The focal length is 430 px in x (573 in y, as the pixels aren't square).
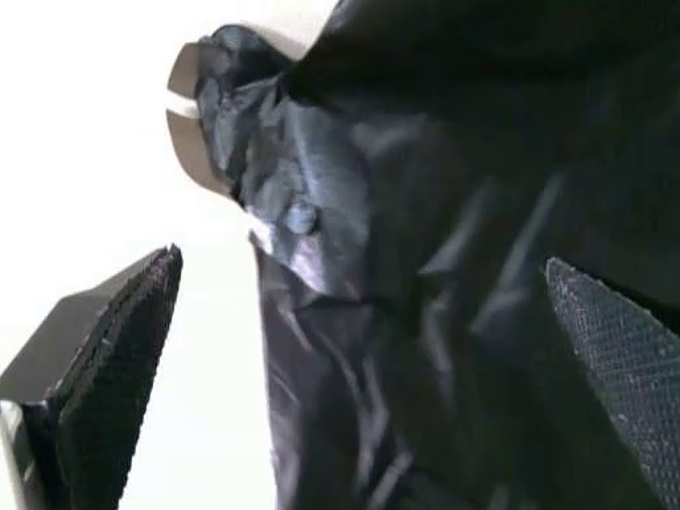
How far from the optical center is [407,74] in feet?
0.54

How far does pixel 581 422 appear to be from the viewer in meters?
0.19

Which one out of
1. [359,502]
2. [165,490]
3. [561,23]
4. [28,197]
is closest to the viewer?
[561,23]

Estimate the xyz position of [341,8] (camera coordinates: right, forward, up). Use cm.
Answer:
(0.0, 15.9, 6.9)

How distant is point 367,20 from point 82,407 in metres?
0.13

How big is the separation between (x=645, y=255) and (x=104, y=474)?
0.18 metres

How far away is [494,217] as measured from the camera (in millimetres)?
176

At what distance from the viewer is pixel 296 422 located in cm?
23.7

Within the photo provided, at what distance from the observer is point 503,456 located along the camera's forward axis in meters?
0.21

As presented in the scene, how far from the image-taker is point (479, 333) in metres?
0.19

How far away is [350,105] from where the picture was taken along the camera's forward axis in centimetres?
17.7

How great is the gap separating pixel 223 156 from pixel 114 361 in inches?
4.94

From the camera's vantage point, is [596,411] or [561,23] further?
[596,411]

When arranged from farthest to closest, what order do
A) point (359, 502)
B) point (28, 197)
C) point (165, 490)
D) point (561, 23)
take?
point (165, 490), point (28, 197), point (359, 502), point (561, 23)

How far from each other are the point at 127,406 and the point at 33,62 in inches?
10.17

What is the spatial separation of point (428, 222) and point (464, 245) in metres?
0.02

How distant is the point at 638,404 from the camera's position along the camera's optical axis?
0.10m

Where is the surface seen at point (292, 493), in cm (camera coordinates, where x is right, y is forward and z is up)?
(-2.9, 25.1, -10.6)

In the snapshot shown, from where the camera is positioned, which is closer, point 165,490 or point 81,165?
point 81,165

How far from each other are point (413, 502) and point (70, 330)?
0.20 meters

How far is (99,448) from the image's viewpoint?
0.08 meters

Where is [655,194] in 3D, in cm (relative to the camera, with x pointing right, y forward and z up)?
(11.0, 15.8, 1.6)

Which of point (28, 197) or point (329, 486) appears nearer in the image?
point (329, 486)
